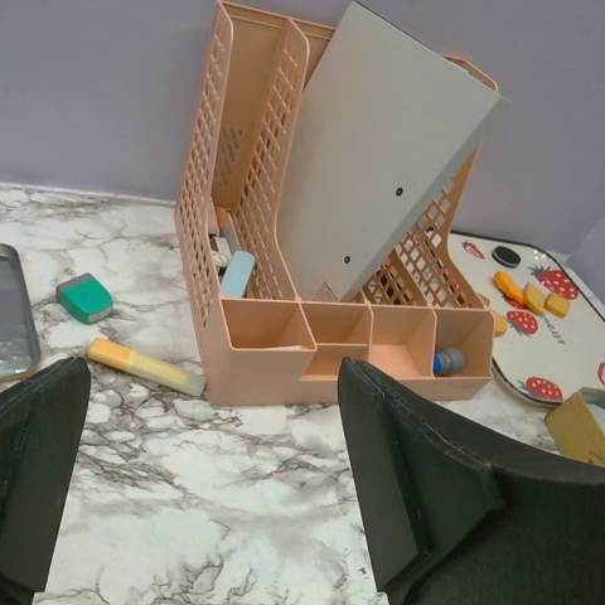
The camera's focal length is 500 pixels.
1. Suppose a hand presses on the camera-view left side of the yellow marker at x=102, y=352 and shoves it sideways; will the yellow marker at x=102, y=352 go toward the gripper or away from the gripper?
toward the gripper
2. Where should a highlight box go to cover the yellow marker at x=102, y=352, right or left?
left
